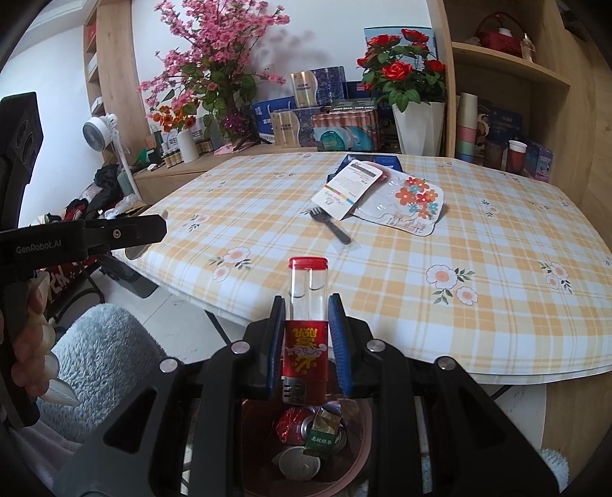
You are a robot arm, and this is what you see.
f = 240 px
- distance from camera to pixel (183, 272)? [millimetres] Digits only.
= 315
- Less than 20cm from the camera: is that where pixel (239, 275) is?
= No.
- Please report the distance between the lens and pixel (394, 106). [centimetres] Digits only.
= 57.1
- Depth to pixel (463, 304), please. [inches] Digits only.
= 7.8
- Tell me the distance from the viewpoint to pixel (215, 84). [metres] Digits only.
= 0.861
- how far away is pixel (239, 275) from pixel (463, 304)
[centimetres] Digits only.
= 26.1
